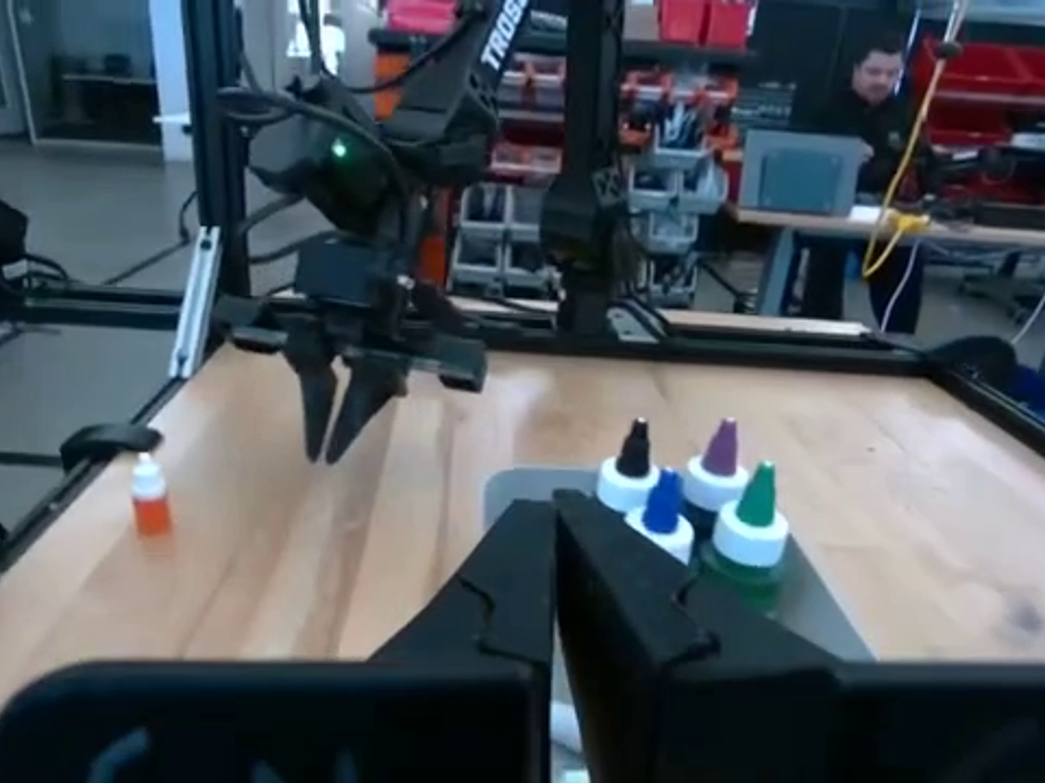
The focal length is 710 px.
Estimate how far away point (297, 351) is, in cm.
45.8
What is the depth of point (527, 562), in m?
0.08
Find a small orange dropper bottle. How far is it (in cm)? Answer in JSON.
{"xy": [146, 477], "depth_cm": 40.0}
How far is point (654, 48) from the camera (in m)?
2.08
